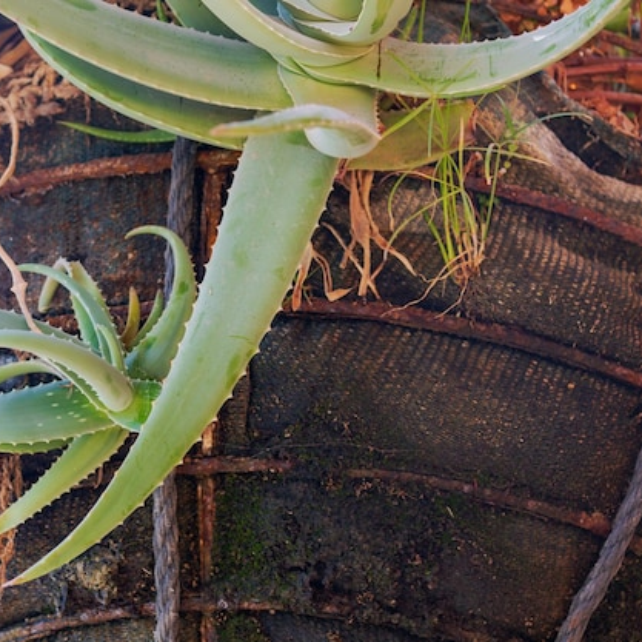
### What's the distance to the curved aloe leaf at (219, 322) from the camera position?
1091 mm

